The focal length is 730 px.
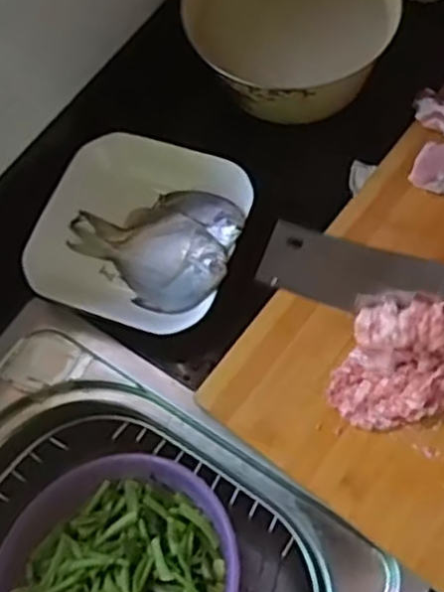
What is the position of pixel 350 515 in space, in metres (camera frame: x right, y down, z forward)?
(0.100, 0.168, 0.571)

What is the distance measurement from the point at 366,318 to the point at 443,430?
0.112 metres

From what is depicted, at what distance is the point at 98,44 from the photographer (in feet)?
2.403

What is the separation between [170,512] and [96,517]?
0.225 feet

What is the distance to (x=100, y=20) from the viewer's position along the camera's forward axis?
0.721m

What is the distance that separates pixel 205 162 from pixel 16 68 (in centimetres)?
21.6

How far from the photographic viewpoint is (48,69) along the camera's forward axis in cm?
73.2

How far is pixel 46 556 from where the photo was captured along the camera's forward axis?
0.675m

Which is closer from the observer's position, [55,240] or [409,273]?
[409,273]

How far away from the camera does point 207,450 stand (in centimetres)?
64.4

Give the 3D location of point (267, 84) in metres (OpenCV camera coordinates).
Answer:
(0.041, -0.189, 0.638)

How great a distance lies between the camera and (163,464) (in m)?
0.660

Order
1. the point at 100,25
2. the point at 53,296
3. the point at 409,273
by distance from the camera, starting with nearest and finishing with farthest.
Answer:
the point at 409,273 < the point at 53,296 < the point at 100,25

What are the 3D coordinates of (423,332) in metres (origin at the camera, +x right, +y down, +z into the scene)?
(0.152, 0.027, 0.541)

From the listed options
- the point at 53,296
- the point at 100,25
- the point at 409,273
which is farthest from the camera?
the point at 100,25

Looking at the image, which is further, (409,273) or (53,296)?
(53,296)

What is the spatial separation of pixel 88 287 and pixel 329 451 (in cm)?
26.2

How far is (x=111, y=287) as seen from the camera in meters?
0.674

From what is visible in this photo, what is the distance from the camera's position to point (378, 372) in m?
0.585

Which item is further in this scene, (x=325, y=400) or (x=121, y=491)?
(x=121, y=491)

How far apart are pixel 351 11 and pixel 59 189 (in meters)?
0.325

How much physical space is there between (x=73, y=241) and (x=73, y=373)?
12.3 centimetres

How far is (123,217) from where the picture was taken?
0.701 metres
